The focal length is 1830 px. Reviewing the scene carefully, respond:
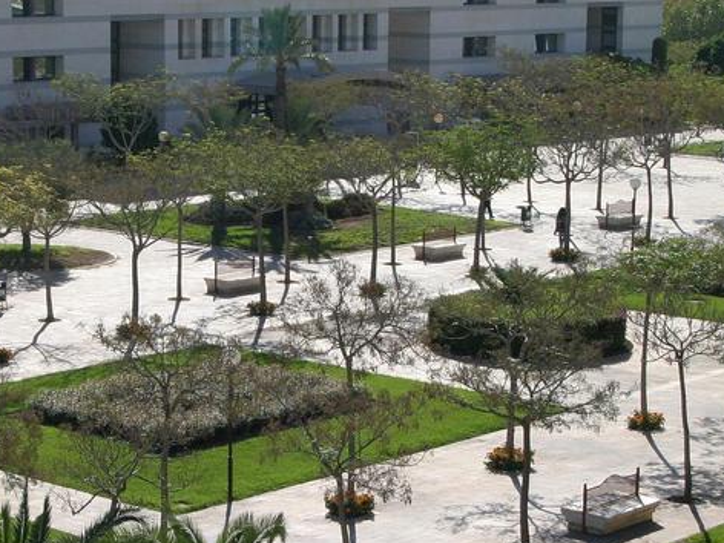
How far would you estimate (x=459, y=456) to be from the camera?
34.3 metres

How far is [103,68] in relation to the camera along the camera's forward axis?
75316mm

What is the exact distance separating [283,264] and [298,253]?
131cm

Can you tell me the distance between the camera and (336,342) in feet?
106

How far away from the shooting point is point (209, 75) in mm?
79229

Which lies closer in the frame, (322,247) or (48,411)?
(48,411)

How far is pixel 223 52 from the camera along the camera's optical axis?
262 feet

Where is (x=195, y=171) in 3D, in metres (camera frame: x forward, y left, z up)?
(50.59, 4.60, 2.78)

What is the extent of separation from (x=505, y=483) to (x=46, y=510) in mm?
15030

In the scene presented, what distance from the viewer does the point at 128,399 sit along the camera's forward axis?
31.5 m

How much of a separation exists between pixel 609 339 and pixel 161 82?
3260 centimetres

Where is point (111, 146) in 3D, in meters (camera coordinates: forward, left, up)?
(71.01, 9.76, 4.87)

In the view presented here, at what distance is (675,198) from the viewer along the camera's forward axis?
69522mm

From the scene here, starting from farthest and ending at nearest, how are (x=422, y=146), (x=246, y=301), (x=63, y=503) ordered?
(x=422, y=146) → (x=246, y=301) → (x=63, y=503)

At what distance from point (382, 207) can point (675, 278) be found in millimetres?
29694

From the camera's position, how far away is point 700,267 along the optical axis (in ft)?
117

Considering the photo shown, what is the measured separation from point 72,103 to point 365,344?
37784 millimetres

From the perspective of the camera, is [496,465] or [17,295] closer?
[496,465]

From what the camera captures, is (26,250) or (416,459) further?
(26,250)

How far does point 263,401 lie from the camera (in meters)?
30.4

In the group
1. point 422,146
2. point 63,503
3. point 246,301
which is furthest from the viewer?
point 422,146

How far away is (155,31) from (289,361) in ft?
139

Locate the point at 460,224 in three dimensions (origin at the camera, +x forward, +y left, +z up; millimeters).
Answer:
(61344, -3270, 1544)
